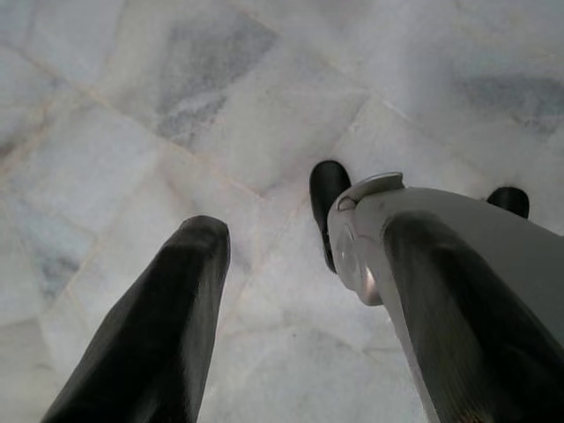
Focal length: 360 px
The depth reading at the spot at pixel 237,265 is 65 centimetres.
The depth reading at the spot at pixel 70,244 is 66 centimetres.
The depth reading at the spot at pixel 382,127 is 60 centimetres.
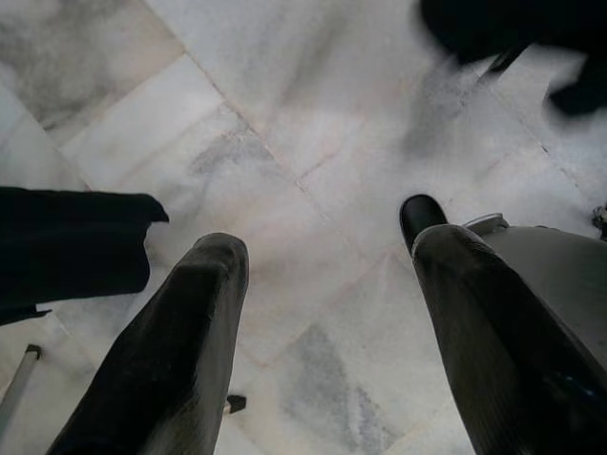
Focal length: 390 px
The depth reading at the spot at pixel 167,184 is 69 centimetres.
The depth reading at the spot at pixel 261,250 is 67 centimetres.
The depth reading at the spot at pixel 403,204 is 62 centimetres.
